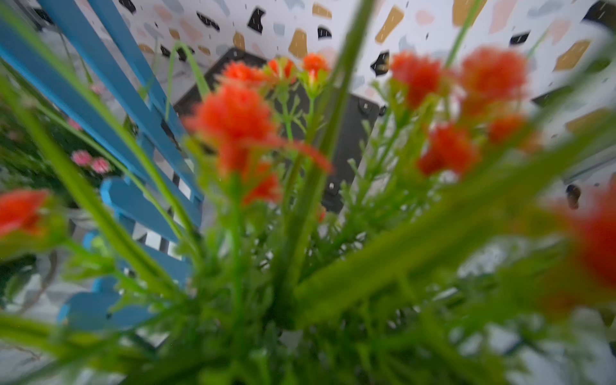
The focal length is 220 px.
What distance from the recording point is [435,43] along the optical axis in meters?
0.327

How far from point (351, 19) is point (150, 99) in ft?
1.020

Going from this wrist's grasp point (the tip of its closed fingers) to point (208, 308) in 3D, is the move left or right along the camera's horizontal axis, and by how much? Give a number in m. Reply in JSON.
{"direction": "left", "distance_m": 0.029}

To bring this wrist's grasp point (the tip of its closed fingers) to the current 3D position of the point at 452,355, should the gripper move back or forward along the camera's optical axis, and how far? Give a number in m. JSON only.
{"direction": "back", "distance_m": 0.044}

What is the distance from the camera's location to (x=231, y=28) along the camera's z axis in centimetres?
40.4

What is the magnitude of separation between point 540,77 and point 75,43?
52.0 cm

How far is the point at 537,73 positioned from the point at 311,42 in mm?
344

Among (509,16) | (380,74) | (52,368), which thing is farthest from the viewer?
(380,74)

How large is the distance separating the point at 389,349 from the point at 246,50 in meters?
0.497

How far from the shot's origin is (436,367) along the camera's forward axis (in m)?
0.060

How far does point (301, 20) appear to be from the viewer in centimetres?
36.2

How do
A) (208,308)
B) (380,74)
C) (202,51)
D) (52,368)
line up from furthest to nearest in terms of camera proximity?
1. (202,51)
2. (380,74)
3. (208,308)
4. (52,368)

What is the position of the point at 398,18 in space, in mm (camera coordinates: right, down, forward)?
(142, -240, 321)

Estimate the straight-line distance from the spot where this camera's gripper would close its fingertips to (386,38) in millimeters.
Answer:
399

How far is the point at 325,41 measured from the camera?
37.7 cm

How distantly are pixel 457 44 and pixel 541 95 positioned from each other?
15.8cm

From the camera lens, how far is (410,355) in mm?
64

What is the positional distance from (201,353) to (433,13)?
1.384 feet

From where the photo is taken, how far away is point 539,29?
273 mm

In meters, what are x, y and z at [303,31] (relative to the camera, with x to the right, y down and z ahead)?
(-0.001, -0.258, 0.373)

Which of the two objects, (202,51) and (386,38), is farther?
(202,51)

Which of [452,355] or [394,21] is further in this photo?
[394,21]

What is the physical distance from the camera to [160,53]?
0.479 m

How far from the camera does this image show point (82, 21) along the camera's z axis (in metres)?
0.136

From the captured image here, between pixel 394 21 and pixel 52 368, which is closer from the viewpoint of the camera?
pixel 52 368

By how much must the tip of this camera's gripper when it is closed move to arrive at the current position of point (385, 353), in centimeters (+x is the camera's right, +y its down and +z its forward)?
(2.2, -0.9, -3.6)

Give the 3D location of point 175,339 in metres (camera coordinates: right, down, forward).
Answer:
(-0.034, 0.037, 0.057)
